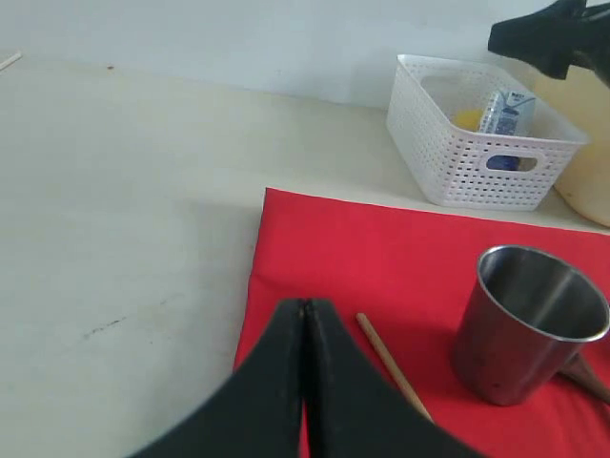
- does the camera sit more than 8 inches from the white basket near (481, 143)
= yes
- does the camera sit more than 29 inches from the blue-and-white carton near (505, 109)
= no
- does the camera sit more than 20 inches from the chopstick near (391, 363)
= no
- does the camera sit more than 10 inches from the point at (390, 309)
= yes
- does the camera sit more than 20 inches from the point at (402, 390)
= no
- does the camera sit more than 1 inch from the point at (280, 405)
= yes
